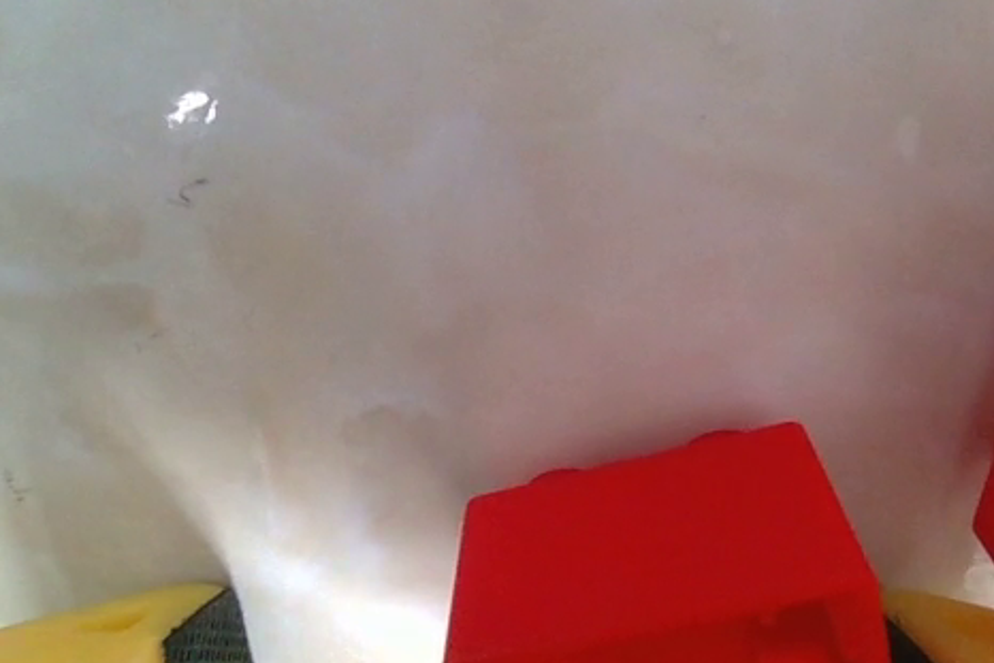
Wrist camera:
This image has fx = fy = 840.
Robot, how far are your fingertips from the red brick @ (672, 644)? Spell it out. Three centimetres.
